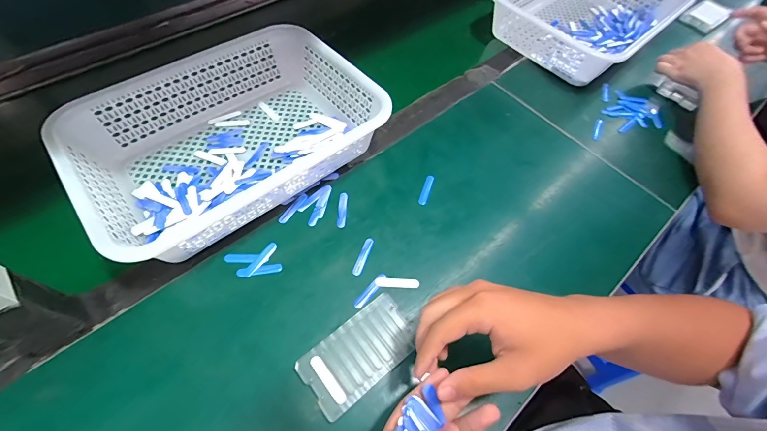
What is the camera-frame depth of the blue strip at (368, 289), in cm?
39.9
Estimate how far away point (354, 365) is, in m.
0.354
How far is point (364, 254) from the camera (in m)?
0.420
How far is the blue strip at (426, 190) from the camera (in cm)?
47.8
